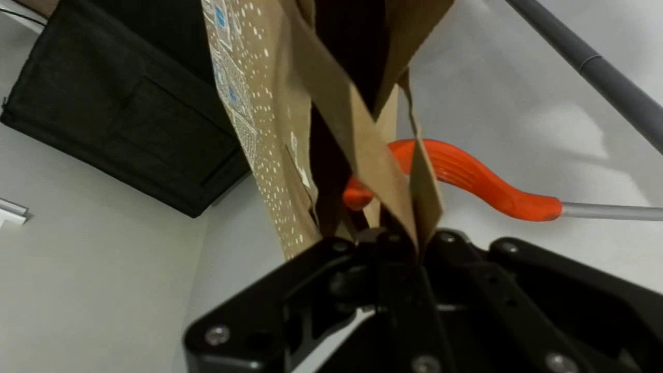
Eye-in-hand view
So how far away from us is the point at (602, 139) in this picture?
54.5 cm
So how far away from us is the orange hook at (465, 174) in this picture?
22.5 cm
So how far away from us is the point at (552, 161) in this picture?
58.3 cm
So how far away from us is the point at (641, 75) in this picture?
54.9 cm
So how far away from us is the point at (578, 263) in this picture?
11.3 cm
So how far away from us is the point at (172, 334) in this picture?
123.5 cm
